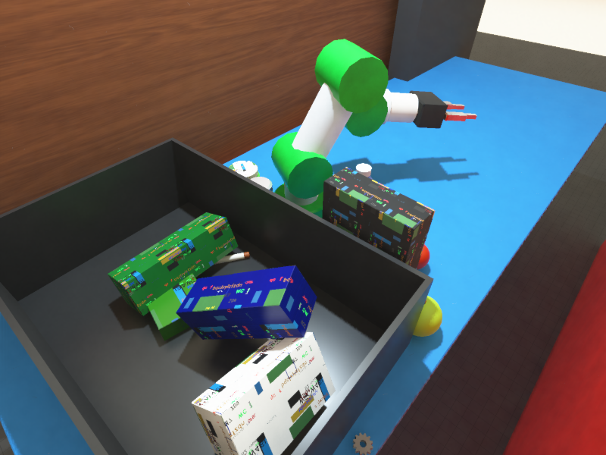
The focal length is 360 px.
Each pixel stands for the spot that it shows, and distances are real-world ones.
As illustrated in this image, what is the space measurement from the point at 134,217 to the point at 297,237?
1.251ft

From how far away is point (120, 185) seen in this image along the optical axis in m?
0.724

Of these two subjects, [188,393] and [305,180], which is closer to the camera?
[188,393]

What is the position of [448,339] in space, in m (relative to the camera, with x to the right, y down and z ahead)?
(0.245, 0.189, 0.612)

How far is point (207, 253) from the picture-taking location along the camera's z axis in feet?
2.249

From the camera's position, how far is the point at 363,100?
2.230ft

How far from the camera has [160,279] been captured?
626 mm

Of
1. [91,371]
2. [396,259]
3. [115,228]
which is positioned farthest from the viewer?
[115,228]

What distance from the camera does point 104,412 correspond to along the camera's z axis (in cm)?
52.4

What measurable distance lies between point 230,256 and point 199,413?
1.145ft

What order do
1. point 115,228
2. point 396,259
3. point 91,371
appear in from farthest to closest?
point 115,228, point 91,371, point 396,259

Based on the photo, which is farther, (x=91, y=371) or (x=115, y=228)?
(x=115, y=228)

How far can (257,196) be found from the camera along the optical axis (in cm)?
66.2

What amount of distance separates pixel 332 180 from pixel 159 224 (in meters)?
0.459

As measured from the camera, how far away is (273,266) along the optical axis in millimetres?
728

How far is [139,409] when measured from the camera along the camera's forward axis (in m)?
0.527

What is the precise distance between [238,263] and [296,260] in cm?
12.8

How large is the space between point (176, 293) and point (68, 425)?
0.763 ft

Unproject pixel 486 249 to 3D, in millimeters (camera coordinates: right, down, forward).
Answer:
(389, 46, 766)

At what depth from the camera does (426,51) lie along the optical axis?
1.438 meters

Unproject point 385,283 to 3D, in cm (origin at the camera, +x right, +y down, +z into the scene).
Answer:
(12.5, 8.5, 55.1)

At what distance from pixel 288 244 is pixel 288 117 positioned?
0.677 metres

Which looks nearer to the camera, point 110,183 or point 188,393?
point 188,393
